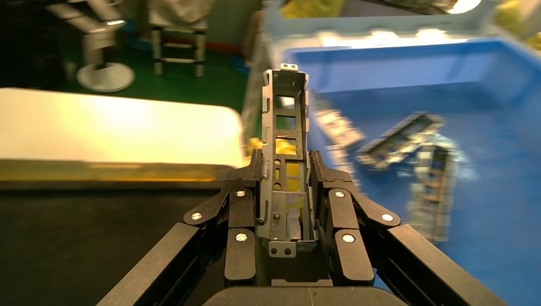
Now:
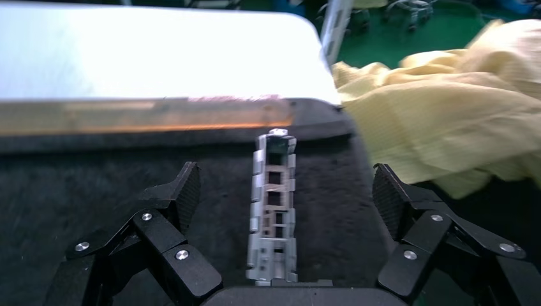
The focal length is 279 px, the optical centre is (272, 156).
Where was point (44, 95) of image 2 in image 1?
[75, 156]
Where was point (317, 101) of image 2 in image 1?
[229, 166]
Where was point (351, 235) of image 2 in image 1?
hidden
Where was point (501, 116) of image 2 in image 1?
hidden
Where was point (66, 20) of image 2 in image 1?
[83, 106]
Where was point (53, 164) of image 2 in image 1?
[87, 196]
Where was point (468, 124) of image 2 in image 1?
hidden
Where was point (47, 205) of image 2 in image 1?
[86, 216]
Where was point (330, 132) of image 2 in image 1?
hidden
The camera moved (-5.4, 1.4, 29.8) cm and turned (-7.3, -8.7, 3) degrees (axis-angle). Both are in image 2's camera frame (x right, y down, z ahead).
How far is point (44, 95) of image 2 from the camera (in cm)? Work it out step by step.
Match in image 1: (75, 156)
Lens distortion: small
With the camera's turn undone = (75, 156) rotated by (7.3, 8.7, -3) degrees = (131, 130)
Disparity in x = 131 - 44 = 87 px
Pixels from centre = 131 - 272 = -141 px
Depth = (focal length × move right - pixels from centre × move ahead) / disparity = (279 × (-5.4) - (-141) × 29.8) / 87 = (-1506.6 - (-4201.8)) / 87 = 2695.2 / 87 = 31.0 cm
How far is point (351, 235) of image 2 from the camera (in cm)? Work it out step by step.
Match in image 1: hidden, so can't triangulate
Depth ≈ 23.9 cm
